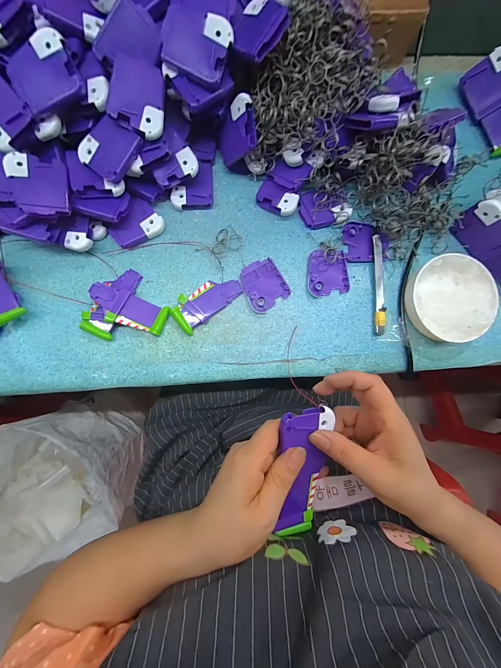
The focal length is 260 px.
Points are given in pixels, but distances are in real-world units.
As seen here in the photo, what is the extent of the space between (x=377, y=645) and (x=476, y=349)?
329mm

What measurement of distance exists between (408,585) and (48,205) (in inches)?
18.18

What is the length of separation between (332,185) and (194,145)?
0.181 m

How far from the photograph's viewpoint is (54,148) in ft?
0.927

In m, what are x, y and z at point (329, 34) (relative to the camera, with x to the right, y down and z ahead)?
(0.079, -0.301, 0.258)

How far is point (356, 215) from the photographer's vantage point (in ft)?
1.124

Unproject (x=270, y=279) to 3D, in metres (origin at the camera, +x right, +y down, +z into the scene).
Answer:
(0.026, -0.070, 0.329)

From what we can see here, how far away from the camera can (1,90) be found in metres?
0.246

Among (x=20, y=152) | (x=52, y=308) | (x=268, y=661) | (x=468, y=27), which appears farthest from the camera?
(x=468, y=27)

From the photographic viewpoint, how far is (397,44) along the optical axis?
334 millimetres

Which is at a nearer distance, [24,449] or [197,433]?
[197,433]

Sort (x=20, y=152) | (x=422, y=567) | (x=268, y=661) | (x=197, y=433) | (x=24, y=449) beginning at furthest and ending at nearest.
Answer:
1. (x=24, y=449)
2. (x=197, y=433)
3. (x=20, y=152)
4. (x=422, y=567)
5. (x=268, y=661)

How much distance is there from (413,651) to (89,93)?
1.637 feet

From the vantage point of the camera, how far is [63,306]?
12.44 inches

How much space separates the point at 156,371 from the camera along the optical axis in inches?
12.32

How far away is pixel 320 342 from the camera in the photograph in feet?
1.074

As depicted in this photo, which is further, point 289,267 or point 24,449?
point 24,449

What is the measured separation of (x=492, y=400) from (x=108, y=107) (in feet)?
4.612

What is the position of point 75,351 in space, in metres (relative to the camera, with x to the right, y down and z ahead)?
(-0.211, 0.021, 0.310)

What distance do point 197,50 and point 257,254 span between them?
199mm

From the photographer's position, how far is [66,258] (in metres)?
0.317

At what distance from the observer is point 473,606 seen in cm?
18.3
